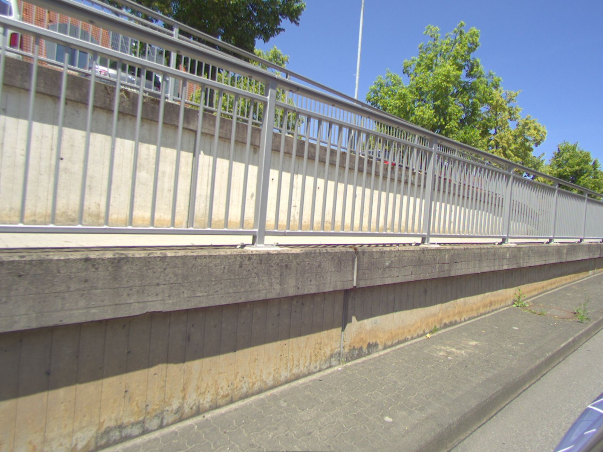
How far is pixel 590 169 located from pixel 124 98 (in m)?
41.9

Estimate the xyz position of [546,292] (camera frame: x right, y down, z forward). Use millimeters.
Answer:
(4564, 1181, 7011)

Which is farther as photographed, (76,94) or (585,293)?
(585,293)

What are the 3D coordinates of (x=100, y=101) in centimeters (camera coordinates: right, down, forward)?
(-115, -68, 212)

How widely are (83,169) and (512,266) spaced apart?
6.43 metres

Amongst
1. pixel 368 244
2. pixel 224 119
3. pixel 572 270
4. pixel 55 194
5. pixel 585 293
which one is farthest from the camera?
pixel 572 270

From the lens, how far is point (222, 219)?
6.62 m

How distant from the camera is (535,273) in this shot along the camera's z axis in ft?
22.1

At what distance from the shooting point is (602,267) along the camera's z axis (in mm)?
10115

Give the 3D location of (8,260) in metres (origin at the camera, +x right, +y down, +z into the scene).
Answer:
(-1.36, 0.15, 1.73)

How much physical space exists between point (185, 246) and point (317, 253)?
3.40 feet

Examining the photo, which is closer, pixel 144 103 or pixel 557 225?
pixel 144 103

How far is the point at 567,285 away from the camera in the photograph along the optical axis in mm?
7873

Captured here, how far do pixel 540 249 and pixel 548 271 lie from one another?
93 cm

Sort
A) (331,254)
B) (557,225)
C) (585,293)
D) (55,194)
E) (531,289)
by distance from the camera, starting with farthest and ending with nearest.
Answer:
(557,225) > (585,293) > (531,289) > (55,194) > (331,254)

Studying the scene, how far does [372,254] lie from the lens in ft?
11.6

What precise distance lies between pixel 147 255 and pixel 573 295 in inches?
300

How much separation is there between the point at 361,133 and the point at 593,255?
8.62 m

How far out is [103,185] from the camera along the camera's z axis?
17.6 ft

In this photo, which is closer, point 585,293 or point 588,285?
point 585,293

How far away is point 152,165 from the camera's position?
5.78 m

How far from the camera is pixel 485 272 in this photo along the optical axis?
538 cm

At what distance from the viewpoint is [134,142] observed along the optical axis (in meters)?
5.62
